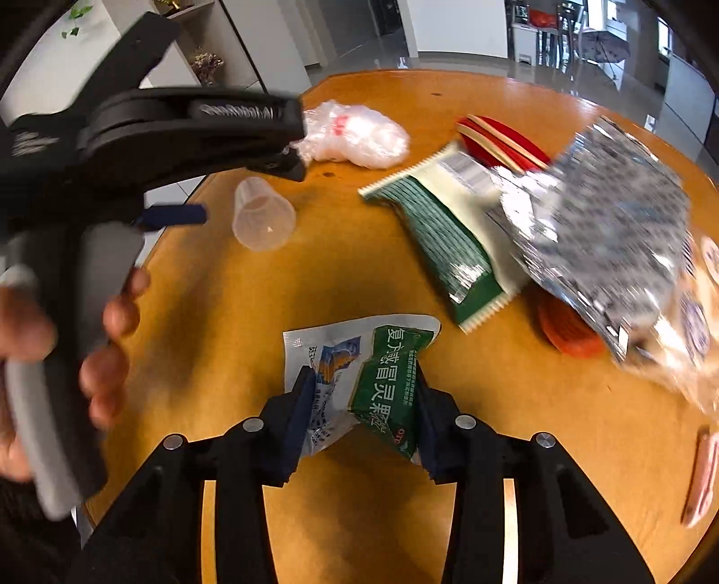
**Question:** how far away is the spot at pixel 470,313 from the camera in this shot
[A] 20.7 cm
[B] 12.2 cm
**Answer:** [B]

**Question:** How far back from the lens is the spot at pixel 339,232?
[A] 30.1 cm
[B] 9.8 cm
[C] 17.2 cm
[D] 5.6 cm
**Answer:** [C]

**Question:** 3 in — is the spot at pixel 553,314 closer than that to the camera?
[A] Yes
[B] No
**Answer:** [B]

